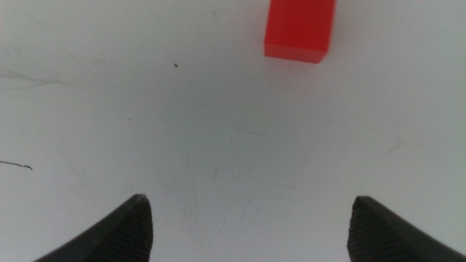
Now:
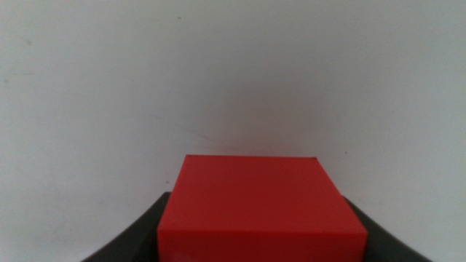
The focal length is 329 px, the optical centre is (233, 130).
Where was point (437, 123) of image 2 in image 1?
[139, 25]
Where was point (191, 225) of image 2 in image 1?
moved
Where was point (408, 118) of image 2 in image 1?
[126, 21]
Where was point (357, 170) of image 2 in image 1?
[103, 44]
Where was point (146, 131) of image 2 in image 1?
[11, 11]
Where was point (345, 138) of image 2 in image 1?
[98, 26]
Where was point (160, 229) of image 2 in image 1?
on the gripper
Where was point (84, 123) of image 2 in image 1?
out of view
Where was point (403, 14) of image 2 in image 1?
out of view
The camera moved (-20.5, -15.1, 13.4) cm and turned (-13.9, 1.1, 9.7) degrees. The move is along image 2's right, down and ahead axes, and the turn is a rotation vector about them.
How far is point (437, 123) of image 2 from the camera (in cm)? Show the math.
Same point in image 1: (139, 25)
Lens distortion: small
Without the rotation = (139, 25) rotated by (13.9, -1.1, -9.7) degrees = (96, -52)
Disparity in x = 96 - 437 = -341 px
Pixels from centre = 96 - 233 = -137 px
Depth = (focal length · move right - pixels from centre · move ahead) / disparity = (329 · (-20.5) - (-137) · 13.4) / (-341) = (-6744.5 - (-1835.8)) / (-341) = -4908.7 / (-341) = 14.4 cm
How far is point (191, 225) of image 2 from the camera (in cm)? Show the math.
Same point in image 1: it moved, so can't triangulate
Depth ≈ 8.4 cm
